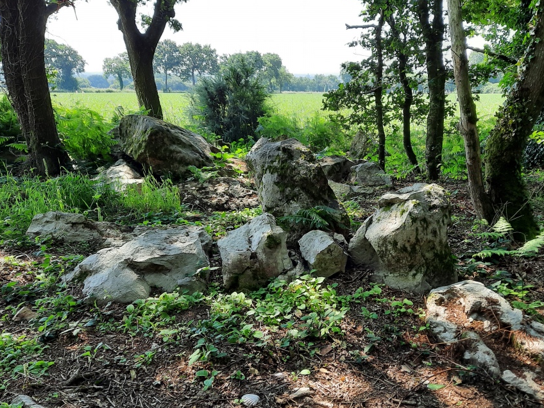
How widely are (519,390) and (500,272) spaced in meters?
1.58

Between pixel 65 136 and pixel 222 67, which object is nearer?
pixel 65 136

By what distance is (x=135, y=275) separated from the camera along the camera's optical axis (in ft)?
13.9

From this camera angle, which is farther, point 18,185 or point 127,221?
point 18,185

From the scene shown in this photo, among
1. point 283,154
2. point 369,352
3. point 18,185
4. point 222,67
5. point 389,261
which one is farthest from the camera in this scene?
point 222,67

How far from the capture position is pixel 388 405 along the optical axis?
8.36ft

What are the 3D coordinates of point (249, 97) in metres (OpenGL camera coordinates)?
(-0.75, 3.75, -13.97)

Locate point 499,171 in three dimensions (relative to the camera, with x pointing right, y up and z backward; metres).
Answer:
(2.96, 0.42, -4.75)

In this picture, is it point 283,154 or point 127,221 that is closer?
point 283,154

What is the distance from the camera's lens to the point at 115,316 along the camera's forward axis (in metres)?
3.87

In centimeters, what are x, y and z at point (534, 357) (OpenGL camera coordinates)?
(204, -118, -270)

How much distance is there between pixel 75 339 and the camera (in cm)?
354

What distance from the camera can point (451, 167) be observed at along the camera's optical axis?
913 cm

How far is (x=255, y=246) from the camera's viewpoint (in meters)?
4.28

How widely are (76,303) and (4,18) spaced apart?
684cm

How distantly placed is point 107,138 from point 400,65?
7.16m

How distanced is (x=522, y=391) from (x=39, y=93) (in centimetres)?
932

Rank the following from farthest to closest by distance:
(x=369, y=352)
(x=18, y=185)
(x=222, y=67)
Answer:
(x=222, y=67), (x=18, y=185), (x=369, y=352)

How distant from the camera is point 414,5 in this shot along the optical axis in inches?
310

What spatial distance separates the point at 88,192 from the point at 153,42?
25.8 ft

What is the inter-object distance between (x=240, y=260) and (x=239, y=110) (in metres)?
10.6

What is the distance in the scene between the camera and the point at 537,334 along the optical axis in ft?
9.17

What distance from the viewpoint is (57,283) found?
4510mm
